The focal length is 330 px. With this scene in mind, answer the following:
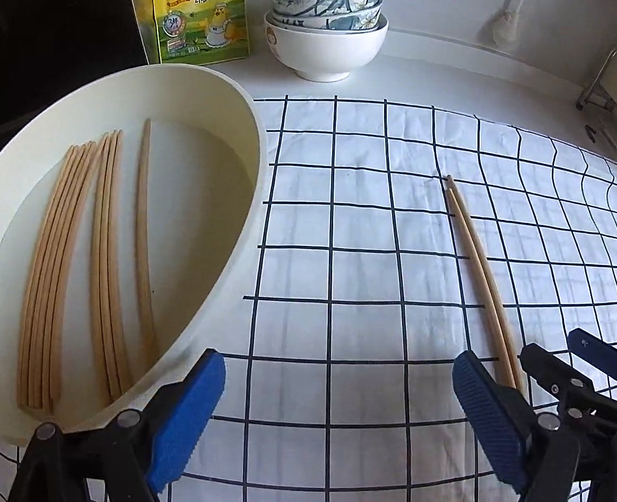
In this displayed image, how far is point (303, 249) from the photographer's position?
22.4cm

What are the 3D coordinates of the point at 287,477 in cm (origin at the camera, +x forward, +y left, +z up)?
(15.0, 1.5, -12.6)

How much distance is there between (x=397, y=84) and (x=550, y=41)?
0.272 metres

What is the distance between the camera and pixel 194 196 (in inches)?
8.63

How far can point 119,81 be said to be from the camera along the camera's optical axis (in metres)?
0.227

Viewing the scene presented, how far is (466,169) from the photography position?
267 mm

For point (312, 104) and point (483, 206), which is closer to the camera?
point (483, 206)

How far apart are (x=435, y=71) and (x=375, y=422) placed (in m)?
0.421

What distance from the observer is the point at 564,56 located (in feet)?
1.036

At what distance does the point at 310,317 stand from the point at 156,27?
0.415 metres

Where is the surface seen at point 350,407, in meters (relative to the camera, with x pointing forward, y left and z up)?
(0.171, -0.023, -0.090)

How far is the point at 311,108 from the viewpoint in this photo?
284 mm

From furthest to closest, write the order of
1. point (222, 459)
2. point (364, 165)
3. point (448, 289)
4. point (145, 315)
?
point (364, 165) > point (448, 289) > point (145, 315) > point (222, 459)

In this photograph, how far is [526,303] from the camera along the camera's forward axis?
20.2 centimetres

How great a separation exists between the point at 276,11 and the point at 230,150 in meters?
0.167

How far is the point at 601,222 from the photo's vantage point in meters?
0.244

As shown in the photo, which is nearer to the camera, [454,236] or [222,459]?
[222,459]

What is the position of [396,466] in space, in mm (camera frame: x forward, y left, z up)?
(151, -48, -123)

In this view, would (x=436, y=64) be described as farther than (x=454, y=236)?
Yes

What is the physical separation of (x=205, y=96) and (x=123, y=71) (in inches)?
3.70

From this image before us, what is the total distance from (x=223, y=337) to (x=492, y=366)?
17.5 cm

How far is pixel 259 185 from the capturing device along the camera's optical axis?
0.149m

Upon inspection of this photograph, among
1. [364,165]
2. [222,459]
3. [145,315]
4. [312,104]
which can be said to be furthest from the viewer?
[312,104]
